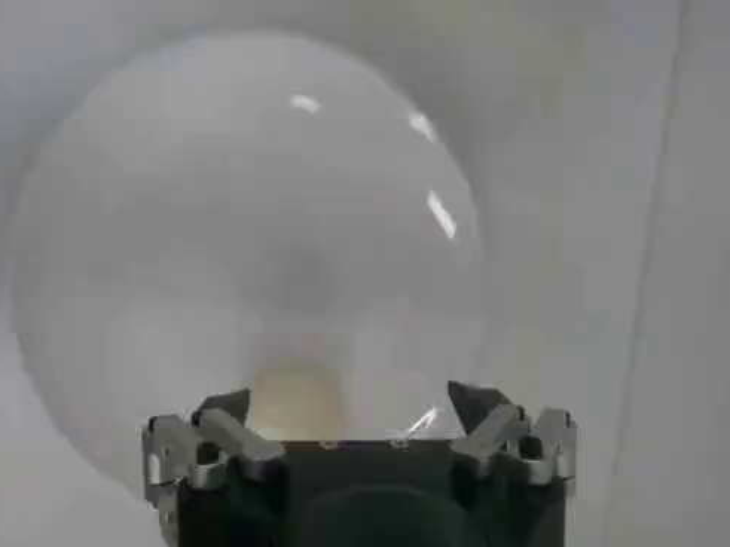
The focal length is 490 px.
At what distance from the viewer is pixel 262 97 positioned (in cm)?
31.6

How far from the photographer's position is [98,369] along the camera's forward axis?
290 millimetres

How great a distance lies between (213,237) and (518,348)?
0.267 m

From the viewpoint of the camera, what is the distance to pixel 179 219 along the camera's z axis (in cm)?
30.5

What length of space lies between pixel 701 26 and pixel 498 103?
23.6cm

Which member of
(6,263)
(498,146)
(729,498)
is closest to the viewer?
(6,263)

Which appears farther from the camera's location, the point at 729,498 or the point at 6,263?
the point at 729,498

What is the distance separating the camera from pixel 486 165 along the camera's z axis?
1.308ft

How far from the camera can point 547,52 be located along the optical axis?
417 millimetres

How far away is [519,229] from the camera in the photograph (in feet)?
1.360

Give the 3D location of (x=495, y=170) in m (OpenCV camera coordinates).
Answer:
(0.105, -0.083, 0.402)

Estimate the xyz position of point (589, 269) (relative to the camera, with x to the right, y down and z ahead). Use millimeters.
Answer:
(200, -3, 448)

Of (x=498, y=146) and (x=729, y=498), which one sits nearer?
(x=498, y=146)

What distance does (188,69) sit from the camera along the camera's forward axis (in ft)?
0.989

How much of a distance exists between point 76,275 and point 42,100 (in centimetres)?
10.7

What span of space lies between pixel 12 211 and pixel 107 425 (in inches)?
5.60

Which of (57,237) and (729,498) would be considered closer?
(57,237)

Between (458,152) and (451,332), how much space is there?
141 mm

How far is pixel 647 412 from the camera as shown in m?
0.471

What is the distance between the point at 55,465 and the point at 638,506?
0.496m

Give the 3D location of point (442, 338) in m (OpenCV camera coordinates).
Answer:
(0.059, 0.050, 0.382)

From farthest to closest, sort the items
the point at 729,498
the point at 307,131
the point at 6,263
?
the point at 729,498
the point at 307,131
the point at 6,263

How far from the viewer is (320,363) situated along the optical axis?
347 millimetres
